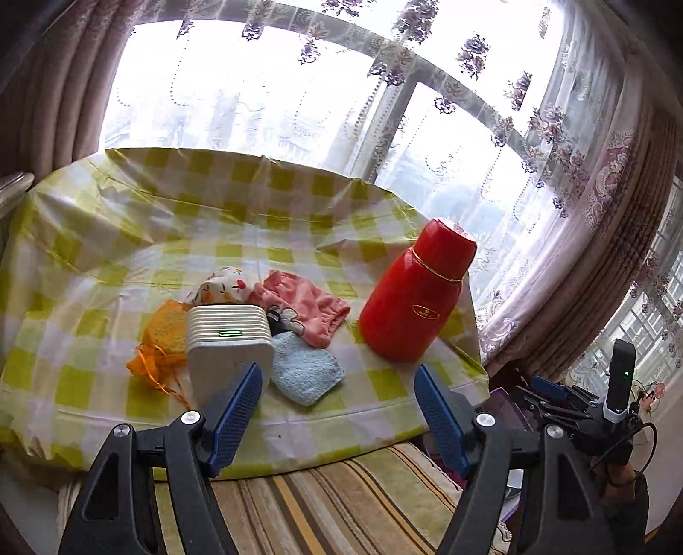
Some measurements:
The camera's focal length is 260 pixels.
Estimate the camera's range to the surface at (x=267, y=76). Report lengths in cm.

Approx. 46.7 cm.

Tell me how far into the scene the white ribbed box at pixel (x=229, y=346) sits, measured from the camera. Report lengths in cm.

Approx. 20.8 cm.

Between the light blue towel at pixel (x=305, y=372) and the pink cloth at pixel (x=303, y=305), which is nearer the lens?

The light blue towel.

